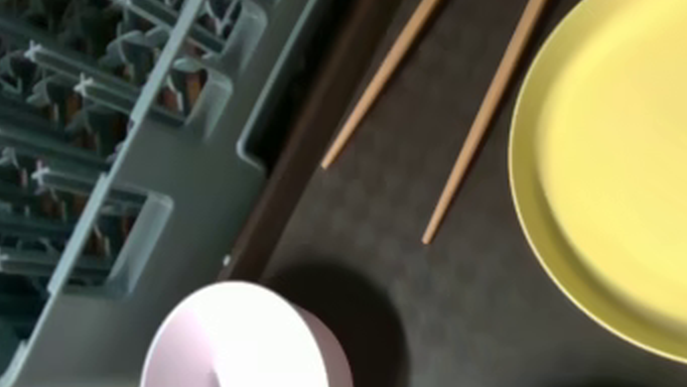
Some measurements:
Between the surface at column 458, row 182 and the surface at column 152, row 13, the object deeper in the scene is the surface at column 152, row 13.
The 3D distance between the surface at column 103, row 319 and the surface at column 83, row 176 comes to 4.8 inches.
A straight line from the surface at column 331, row 371 to the surface at column 196, row 49 would be 6.7 inches long.
Straight-line distance, the surface at column 152, row 13 to the surface at column 458, row 182: 9.6 inches.
The depth offset of the surface at column 254, row 234 relative to the surface at column 331, row 371 is 3.0 inches.
The surface at column 196, row 49 sits 12.9 inches from the camera.
Along the camera's viewing axis, the surface at column 103, row 319 is 13.8 inches out.
